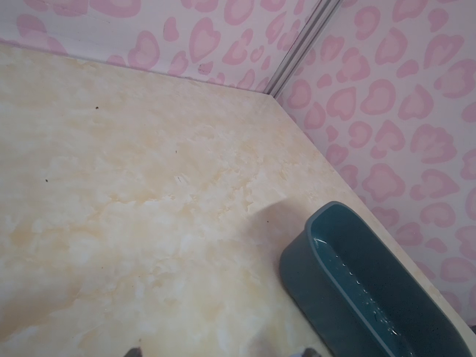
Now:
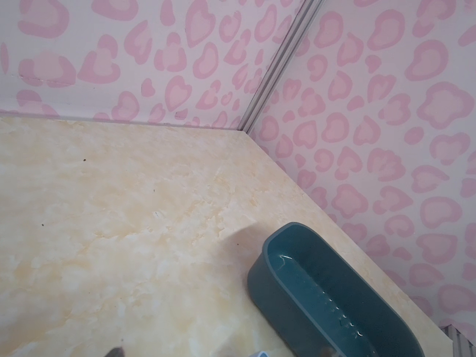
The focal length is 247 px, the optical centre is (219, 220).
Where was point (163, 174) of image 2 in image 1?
[186, 133]
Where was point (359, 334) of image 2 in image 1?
[393, 331]
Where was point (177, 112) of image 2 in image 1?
[201, 65]
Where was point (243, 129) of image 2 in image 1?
[270, 93]
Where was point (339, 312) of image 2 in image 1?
[374, 305]
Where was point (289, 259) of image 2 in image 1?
[321, 242]
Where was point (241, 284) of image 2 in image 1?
[272, 267]
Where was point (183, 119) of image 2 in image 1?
[207, 74]
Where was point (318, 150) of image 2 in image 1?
[355, 122]
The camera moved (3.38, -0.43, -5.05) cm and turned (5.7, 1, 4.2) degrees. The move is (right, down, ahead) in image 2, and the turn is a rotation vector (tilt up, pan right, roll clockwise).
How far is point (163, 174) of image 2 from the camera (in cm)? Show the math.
Match in image 1: (186, 133)
Lens distortion: small, but non-square pixels can throw off triangulation
Estimated depth ≈ 43.1 cm
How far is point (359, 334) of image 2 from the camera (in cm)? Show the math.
Match in image 1: (393, 331)
Lens distortion: small, but non-square pixels can throw off triangulation
Estimated depth ≈ 39.0 cm
